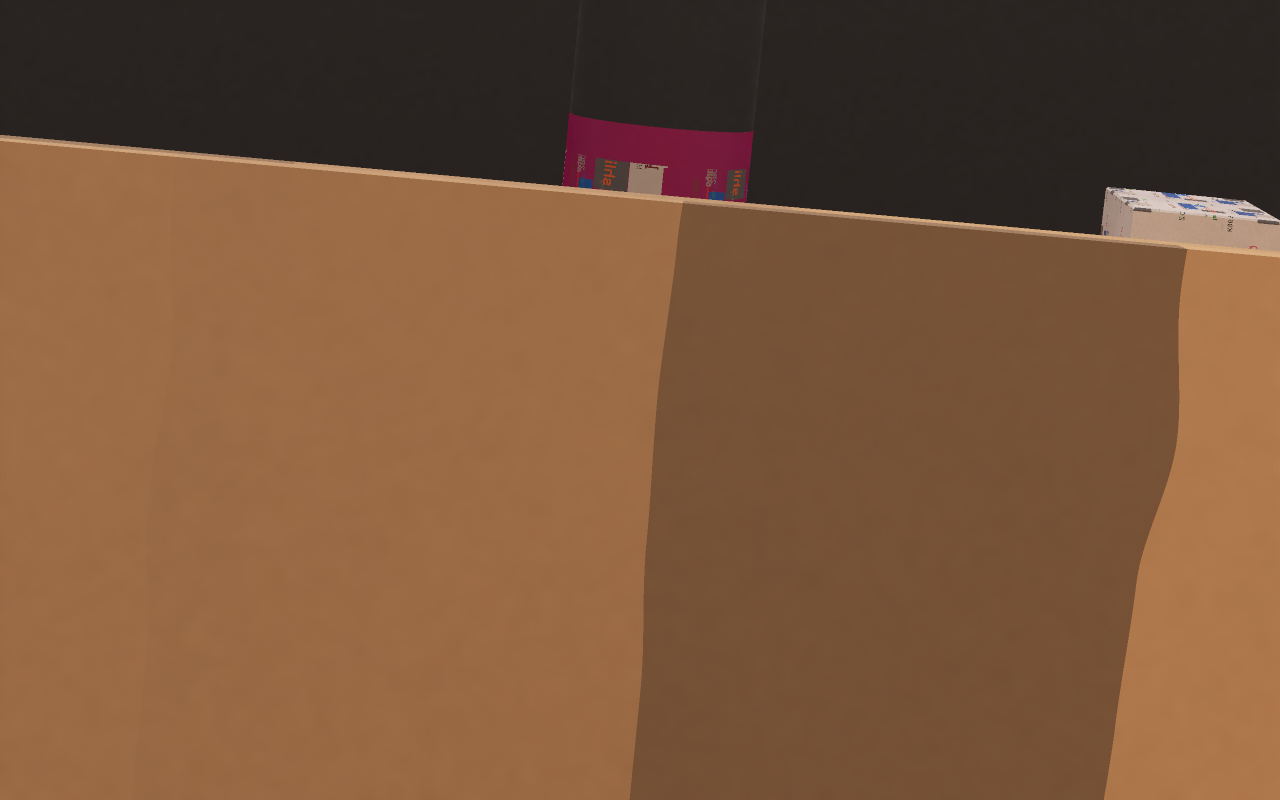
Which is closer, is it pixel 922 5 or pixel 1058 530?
pixel 1058 530

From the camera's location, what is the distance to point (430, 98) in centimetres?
203.4

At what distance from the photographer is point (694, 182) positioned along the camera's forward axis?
1.524 meters

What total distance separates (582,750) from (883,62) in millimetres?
1102

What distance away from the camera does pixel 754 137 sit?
2051mm

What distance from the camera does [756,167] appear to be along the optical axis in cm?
205.4

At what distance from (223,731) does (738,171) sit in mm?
606

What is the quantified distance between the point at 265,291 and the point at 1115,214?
1.671 ft

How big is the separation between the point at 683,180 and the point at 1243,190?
2.177 ft

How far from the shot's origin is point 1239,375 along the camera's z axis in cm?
100.4

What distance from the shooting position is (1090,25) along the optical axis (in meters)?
2.054

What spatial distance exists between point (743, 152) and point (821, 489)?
22.11 inches

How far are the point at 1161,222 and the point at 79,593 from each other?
0.523 m

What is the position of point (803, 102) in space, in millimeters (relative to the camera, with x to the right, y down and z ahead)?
(102, -186, 2050)

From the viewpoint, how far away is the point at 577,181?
1541mm

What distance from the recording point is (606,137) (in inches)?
60.06

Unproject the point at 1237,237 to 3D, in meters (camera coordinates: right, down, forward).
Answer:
(0.241, -0.066, 1.325)

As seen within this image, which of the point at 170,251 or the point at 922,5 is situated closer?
the point at 170,251

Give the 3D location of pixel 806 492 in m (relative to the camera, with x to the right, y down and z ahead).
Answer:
(0.051, 0.028, 1.000)

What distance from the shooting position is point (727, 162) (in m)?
1.533
